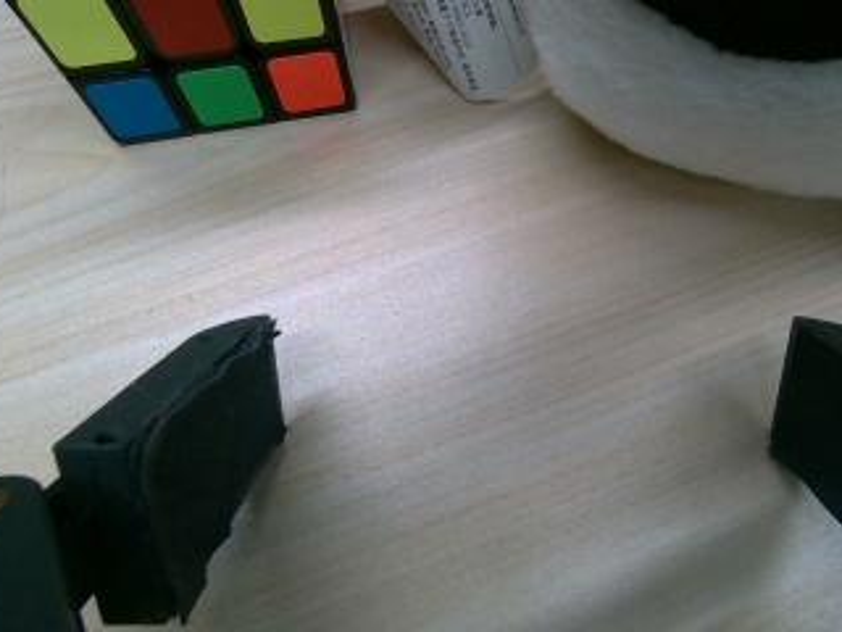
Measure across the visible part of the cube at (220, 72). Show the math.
Actual span ≈ 5.6 cm
Opposite edges: (61, 72), (348, 72)
Span in the image = 348 - 61 = 287 px
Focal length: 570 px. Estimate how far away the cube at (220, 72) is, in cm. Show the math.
Depth = focal length * actual span / span in the image = 570 * 5.6 / 287 = 11.1 cm
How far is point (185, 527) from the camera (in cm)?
6.5
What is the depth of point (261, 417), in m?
0.081
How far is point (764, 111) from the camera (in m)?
0.080
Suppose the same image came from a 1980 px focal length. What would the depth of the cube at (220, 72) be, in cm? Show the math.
Depth = focal length * actual span / span in the image = 1980 * 5.6 / 287 = 38.6 cm
